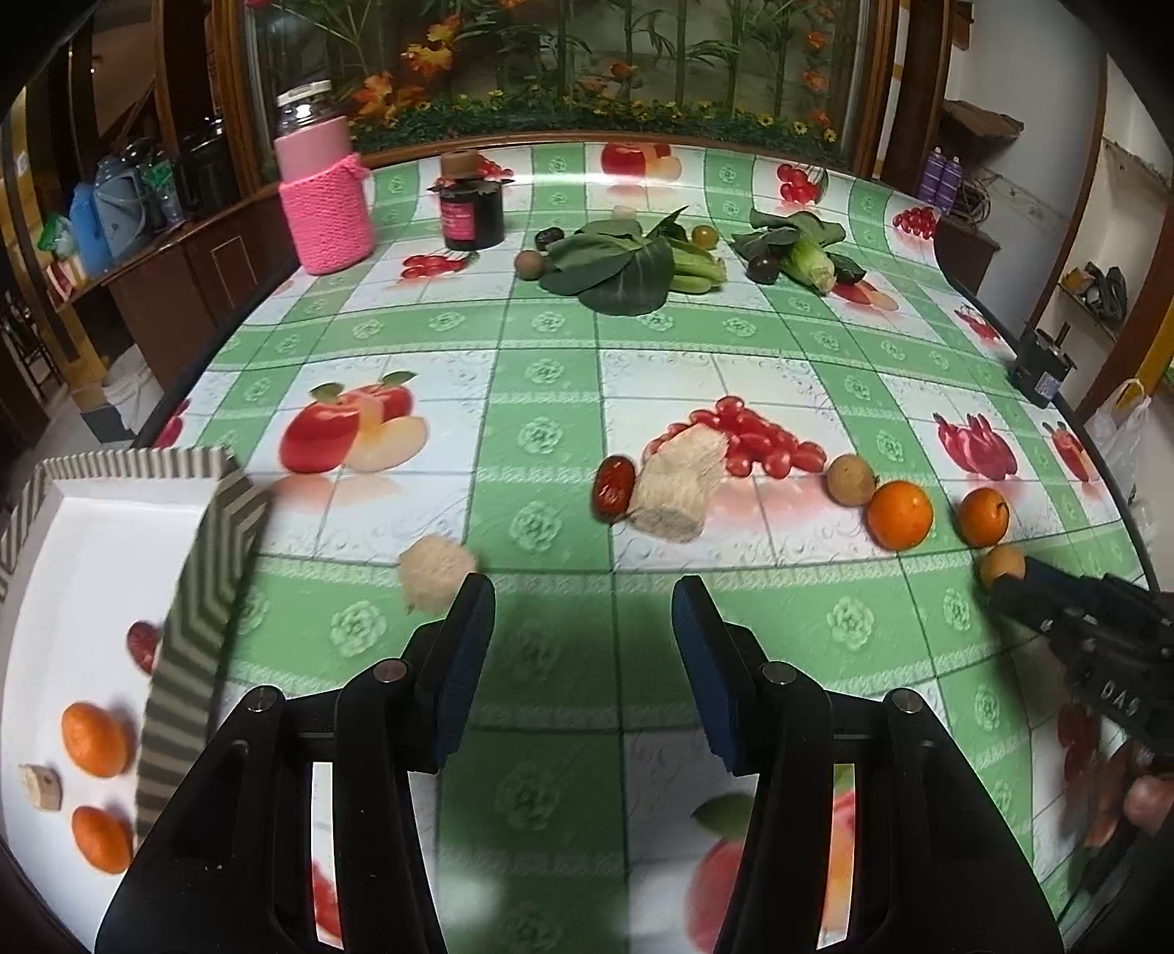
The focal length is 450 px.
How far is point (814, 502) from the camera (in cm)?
19.2
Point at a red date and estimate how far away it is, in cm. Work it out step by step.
Position in the image: (613, 489)
Edge pixels: (602, 522), (622, 455)
Span in the image = sqrt((622 - 602)**2 + (522 - 455)**2) = 70 px
Real span ~ 2.8 cm
Depth = focal length * real span / span in the image = 450 * 2.8 / 70 = 18.0 cm
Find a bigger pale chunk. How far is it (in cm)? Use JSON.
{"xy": [676, 492], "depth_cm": 16.1}
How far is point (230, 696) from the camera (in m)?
0.124
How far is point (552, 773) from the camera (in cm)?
12.2
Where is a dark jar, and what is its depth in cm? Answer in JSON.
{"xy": [472, 206], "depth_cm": 32.4}
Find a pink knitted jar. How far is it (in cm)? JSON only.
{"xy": [327, 199], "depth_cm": 28.7}
